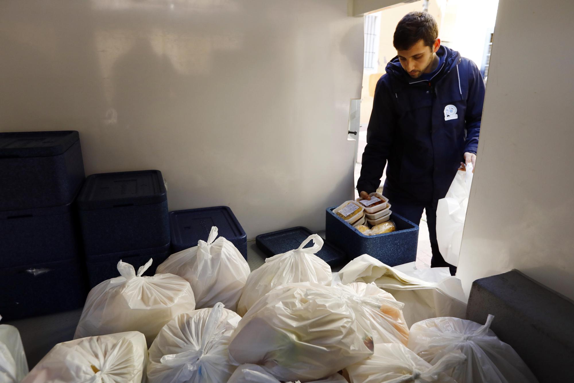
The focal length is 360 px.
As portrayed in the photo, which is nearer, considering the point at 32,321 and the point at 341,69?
the point at 32,321

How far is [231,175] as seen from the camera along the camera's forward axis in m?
1.98

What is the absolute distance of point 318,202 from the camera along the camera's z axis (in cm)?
222

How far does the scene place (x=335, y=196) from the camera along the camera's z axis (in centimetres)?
227

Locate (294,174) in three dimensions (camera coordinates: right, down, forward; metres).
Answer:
(0.05, -0.10, 2.12)

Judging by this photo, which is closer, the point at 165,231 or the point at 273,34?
the point at 165,231

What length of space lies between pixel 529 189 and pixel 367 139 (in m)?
1.12

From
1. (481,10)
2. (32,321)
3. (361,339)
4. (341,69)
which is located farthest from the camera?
(481,10)

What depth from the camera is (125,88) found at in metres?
1.68

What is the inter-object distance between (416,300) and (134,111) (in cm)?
146

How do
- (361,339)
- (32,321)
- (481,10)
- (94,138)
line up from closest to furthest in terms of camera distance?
(361,339) < (32,321) < (94,138) < (481,10)

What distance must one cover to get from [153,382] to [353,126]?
180cm

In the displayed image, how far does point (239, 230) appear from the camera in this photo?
5.46 ft

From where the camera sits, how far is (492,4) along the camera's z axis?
595 centimetres

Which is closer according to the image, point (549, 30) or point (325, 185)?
point (549, 30)

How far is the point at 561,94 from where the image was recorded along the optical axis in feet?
2.75

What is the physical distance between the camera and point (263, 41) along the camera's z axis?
1.87 meters

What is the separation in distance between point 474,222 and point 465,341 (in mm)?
395

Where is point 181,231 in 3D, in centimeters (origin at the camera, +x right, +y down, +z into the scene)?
(-49, 18, 167)

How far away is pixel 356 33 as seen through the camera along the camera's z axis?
206 cm

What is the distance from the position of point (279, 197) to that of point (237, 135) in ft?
1.44

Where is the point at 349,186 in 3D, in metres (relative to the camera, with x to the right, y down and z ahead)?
(0.40, -0.03, 2.30)

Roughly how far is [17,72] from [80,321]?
1.12 meters
